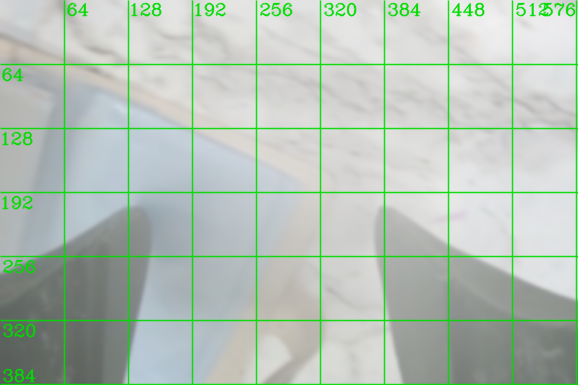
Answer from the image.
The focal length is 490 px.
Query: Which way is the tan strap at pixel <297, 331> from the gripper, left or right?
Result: Right.
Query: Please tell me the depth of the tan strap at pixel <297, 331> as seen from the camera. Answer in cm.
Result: Around 17.2cm.
